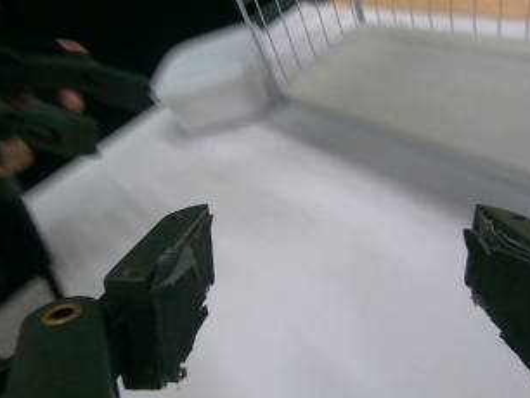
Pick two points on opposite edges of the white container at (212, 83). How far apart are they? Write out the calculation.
Physical span ≈ 12.4 cm
Edges: (157, 100), (264, 62)
Apparent span = sqrt((264 - 157)^2 + (100 - 62)^2) = 114 px
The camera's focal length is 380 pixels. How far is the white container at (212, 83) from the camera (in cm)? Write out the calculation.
Depth = focal length * physical span / apparent span = 380 * 12.4 / 114 = 41.3 cm
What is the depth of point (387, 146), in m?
0.330
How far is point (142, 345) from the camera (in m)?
0.066
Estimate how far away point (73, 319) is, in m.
0.062
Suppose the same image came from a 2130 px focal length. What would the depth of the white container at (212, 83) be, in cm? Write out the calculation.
Depth = focal length * physical span / apparent span = 2130 * 12.4 / 114 = 231.7 cm
